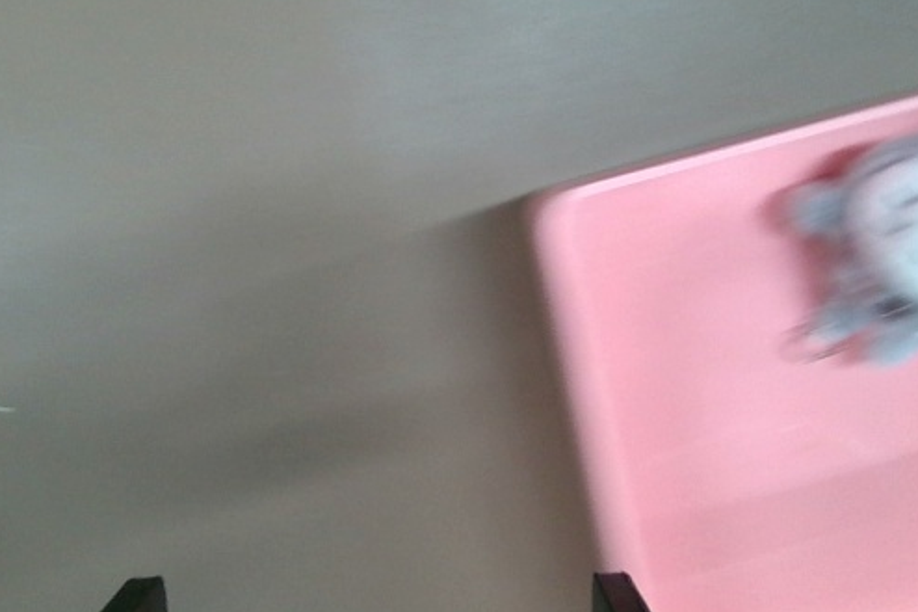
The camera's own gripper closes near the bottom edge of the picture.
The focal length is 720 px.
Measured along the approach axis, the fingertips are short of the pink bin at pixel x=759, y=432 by 0.214 metres.
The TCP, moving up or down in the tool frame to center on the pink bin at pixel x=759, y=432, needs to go 0.023 metres down.
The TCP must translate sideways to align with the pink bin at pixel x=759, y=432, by 0.189 metres to the right.
